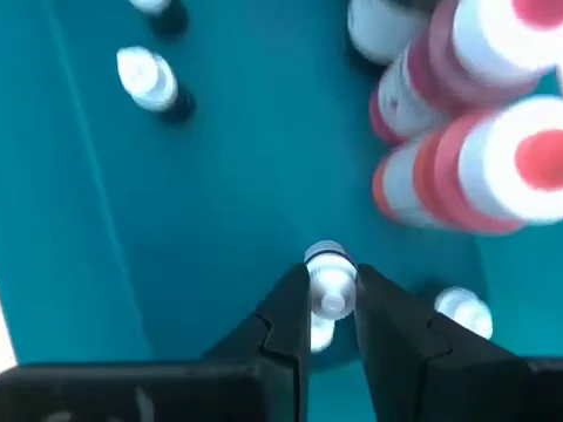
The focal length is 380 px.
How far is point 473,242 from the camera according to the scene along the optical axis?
7.13 inches

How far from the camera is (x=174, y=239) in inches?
7.27

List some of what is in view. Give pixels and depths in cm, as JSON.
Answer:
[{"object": "small white-capped food coloring bottle", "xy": [327, 283], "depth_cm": 10.5}]

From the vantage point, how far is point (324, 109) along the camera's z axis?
0.18 meters

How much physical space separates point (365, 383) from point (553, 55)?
157 millimetres

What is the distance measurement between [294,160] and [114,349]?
11.5cm

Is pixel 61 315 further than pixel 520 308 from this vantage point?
No

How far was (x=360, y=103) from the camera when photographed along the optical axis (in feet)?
0.60

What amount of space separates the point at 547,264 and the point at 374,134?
3.59 inches

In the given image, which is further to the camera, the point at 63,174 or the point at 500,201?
the point at 63,174

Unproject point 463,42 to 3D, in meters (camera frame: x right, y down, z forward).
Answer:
(0.046, -0.042, 0.093)

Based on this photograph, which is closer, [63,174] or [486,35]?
[486,35]

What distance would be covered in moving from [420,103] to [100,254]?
0.15m

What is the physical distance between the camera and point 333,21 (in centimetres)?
18.2

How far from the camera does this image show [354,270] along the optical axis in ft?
0.36

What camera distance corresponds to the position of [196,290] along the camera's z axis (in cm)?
18.5

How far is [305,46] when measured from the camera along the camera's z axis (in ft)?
0.60

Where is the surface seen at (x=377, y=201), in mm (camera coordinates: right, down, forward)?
(45, -5, 176)
